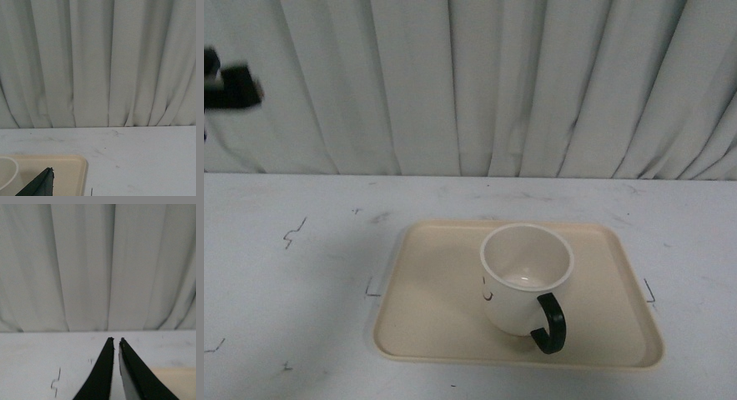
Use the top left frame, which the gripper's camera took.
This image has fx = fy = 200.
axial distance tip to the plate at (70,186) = 23.1 cm
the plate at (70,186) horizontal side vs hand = Left
